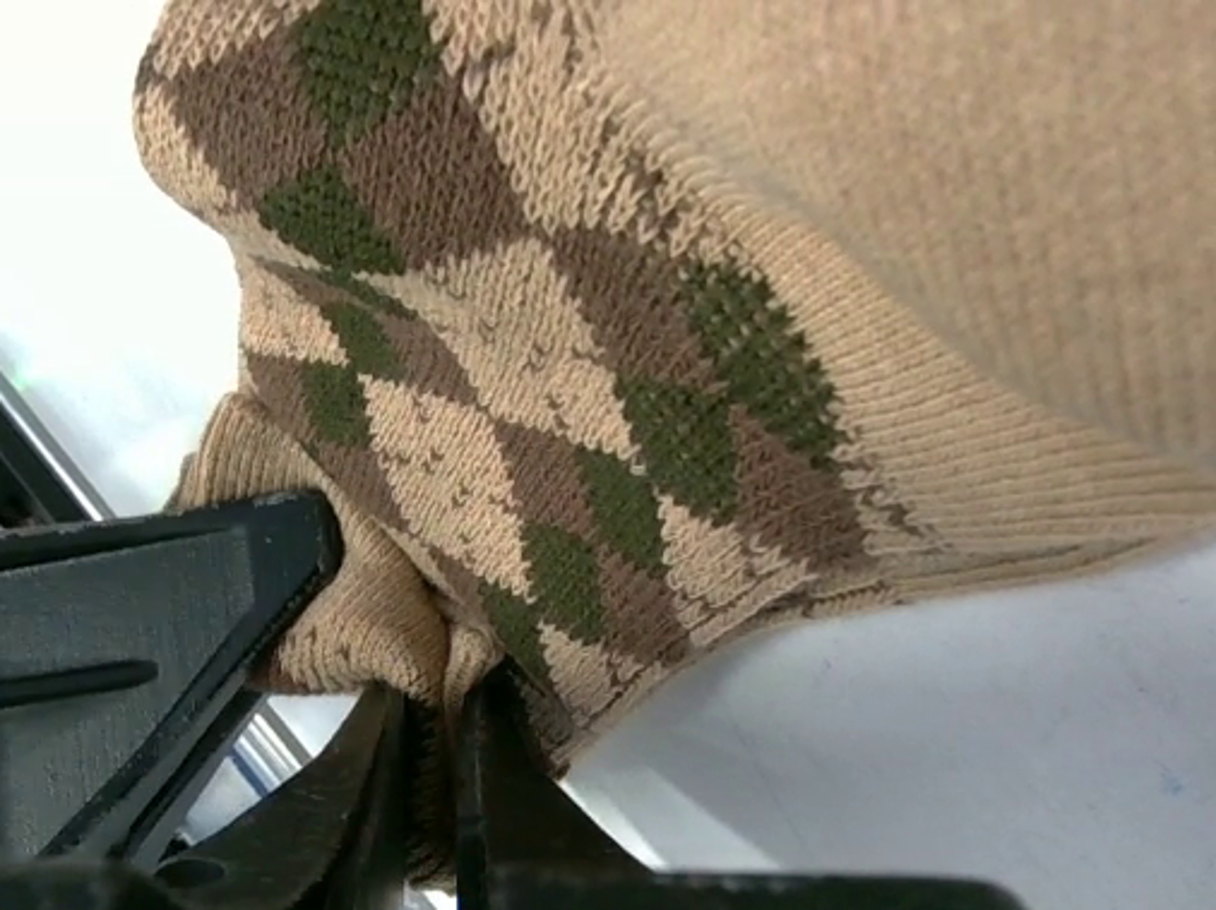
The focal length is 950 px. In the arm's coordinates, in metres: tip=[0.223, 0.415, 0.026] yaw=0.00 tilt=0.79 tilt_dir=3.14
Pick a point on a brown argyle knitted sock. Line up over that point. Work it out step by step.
Brown argyle knitted sock: pixel (666, 337)
Going straight down, the gripper lands at: (497, 644)
Gap right in the picture ≈ 0.027 m
Gap up in the picture ≈ 0.079 m
Picture right, in the arm's axes = (cos(yaw), sin(yaw)) = (cos(0.00), sin(0.00)) = (1.000, 0.000)
Picture up, in the arm's axes = (-sin(yaw), cos(yaw)) = (0.000, 1.000)
Move = gap right × picture right + gap up × picture up = 0.027 × (1.000, 0.000) + 0.079 × (0.000, 1.000) = (0.027, 0.079) m
Goal = tip + move = (0.223, 0.415) + (0.027, 0.079) = (0.250, 0.494) m
Length of the move = √(0.027² + 0.079²) = 0.083 m
Lined up already (within 0.02 m)? 0.083 ≥ 0.02, so no
